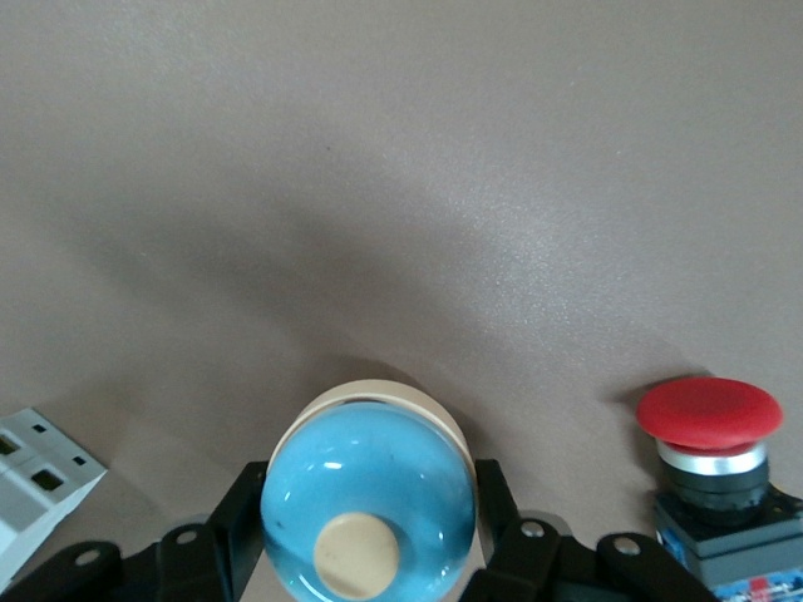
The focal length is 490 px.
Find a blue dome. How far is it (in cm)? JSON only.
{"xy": [366, 457], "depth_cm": 11.8}
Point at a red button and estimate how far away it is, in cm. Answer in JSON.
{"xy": [707, 413], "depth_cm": 13.7}
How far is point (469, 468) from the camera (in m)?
0.13
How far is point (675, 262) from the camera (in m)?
0.16
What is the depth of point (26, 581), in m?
0.10
